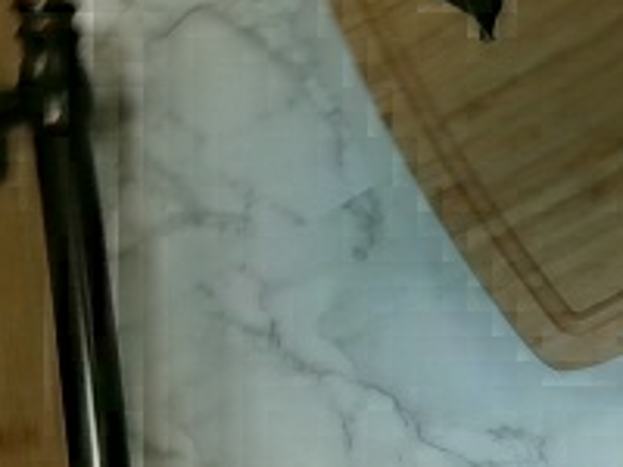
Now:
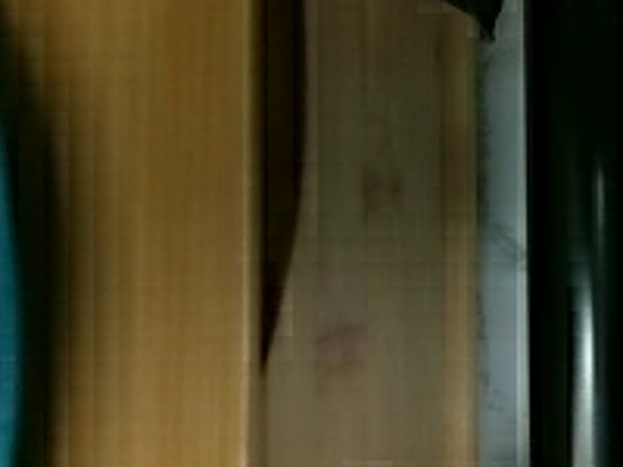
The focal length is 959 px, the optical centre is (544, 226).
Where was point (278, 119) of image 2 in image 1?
out of view
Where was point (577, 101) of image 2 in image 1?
[86, 389]
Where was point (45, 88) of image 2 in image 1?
out of view
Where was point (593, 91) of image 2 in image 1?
[94, 383]
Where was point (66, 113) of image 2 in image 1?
out of view
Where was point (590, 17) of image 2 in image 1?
[89, 345]
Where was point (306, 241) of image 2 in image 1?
out of view
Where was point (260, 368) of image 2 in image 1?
out of view
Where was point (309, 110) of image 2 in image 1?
out of view
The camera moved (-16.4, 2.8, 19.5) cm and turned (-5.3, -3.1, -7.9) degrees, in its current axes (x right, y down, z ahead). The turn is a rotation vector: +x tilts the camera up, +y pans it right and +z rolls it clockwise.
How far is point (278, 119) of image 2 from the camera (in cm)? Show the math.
Same point in image 1: out of view, so can't triangulate
Depth ≈ 16.5 cm
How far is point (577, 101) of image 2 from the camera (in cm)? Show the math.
Same point in image 1: (86, 389)
Lens distortion: small
With the camera's turn undone = (86, 389) rotated by (5.3, 3.1, 7.9) degrees = (140, 238)
Shift in x = 140 − 577 = -437 px
Pixels from centre = 140 − 544 = -404 px
Depth = (focal length × move right − pixels from centre × move ahead) / shift = (959 × (-16.4) − (-404) × 19.5) / (-437) = (-15727.6 − (-7878)) / (-437) = -7849.6 / (-437) = 18.0 cm
